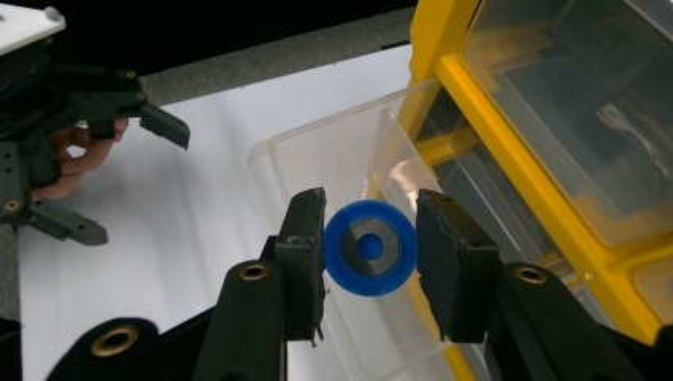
please estimate depth for the blue disc located at [370, 246]
Reply in plain English. Answer: I'd say 0.088 meters.
delta depth the spot at [610, 243] vs the spot at [246, 297]? Reply in plain English. Answer: My estimate is 0.070 meters.
Check whether the distance from the camera to the spot at [162, 323] is below 0.24 meters. Yes or no? Answer: no
Say the depth of the spot at [259, 213]. Reply in plain English. Answer: Somewhere near 0.365 meters.
In three-dimensional space, how far apart are the blue disc located at [370, 246] and the spot at [259, 213]? Reply in plain English. Answer: Just about 0.291 meters.
Compute the depth of the spot at [529, 24] in camera coordinates. Reply in plain English. Answer: It's about 0.133 meters away.
